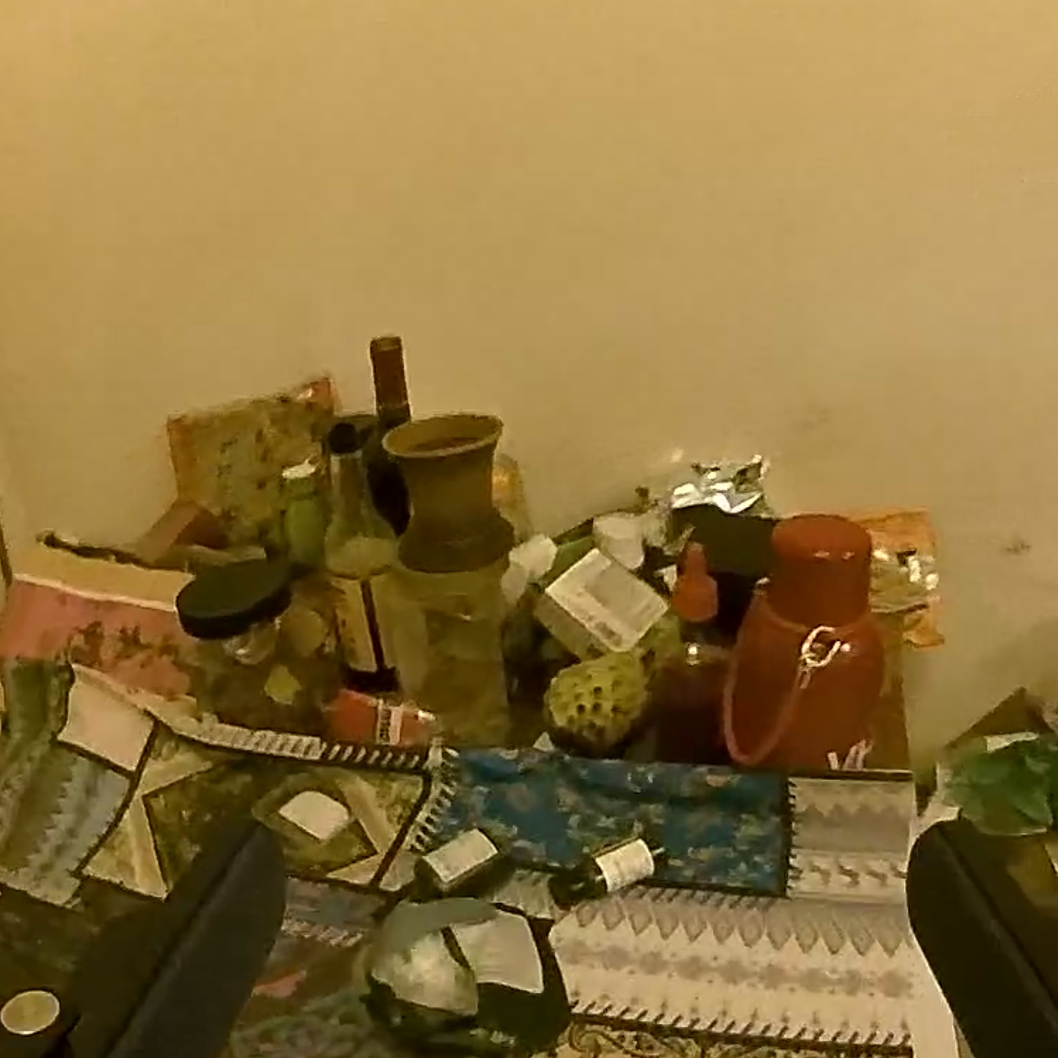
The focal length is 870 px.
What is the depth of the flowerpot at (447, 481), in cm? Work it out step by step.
Physical size ~ 11.5 cm
Edges: (441, 415), (457, 571)
Size in the image = sqrt((457 - 441)**2 + (571 - 415)**2) = 157 px
Distance = focal length * physical size / size in the image = 870 * 11.5 / 157 = 63.7 cm
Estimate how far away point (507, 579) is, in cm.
66.5
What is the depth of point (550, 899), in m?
0.539
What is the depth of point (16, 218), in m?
0.867
